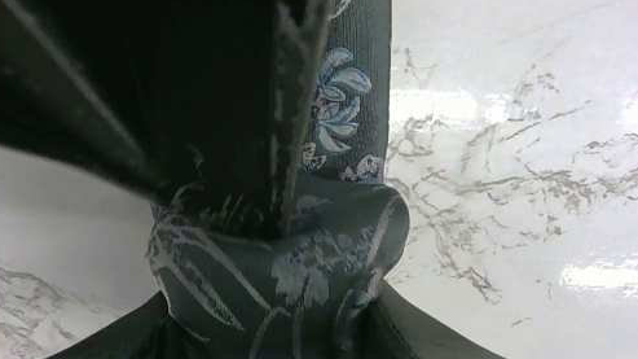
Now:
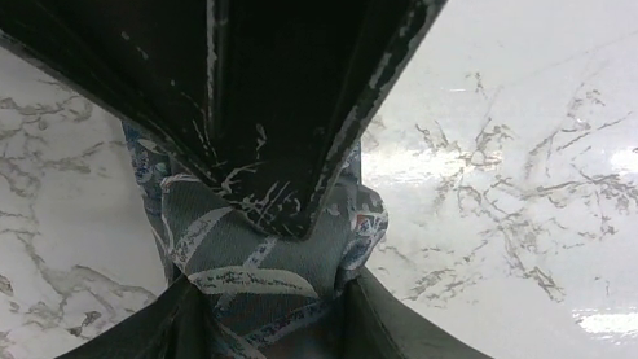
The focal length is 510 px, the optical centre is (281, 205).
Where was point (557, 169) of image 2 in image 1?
[498, 162]
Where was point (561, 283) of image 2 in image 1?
[497, 284]
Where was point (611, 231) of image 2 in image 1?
[557, 232]
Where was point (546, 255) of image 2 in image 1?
[483, 255]
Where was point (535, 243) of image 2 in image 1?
[470, 241]
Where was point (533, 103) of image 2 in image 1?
[474, 86]
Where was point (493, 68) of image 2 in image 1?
[426, 43]
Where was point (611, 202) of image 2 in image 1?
[559, 201]
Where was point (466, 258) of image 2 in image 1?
hidden
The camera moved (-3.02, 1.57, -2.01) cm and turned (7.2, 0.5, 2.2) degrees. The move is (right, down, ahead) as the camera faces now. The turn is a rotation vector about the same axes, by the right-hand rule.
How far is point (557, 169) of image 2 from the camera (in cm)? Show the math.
Match in image 1: (498, 162)
Lens distortion: small
Corrected for the turn = (498, 162) rotated by (-7.2, -0.5, -2.2) degrees = (491, 218)
Disparity in x = 491 − 557 = -66 px
Pixels from centre = 491 − 281 = 210 px
Depth = (focal length × move right − pixels from centre × move ahead) / disparity = (510 × (-3.02) − 210 × (-2.01)) / (-66) = (-1540.2 − (-422.1)) / (-66) = -1118.1 / (-66) = 16.9 cm
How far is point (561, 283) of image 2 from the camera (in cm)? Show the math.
Match in image 1: (497, 284)
Lens distortion: small
Corrected for the turn = (497, 284) rotated by (-7.2, -0.5, -2.2) degrees = (502, 342)
Disparity in x = 502 − 561 = -59 px
Pixels from centre = 502 − 281 = 221 px
Depth = (focal length × move right − pixels from centre × move ahead) / disparity = (510 × (-3.02) − 221 × (-2.01)) / (-59) = (-1540.2 − (-444.21)) / (-59) = -1095.99 / (-59) = 18.6 cm
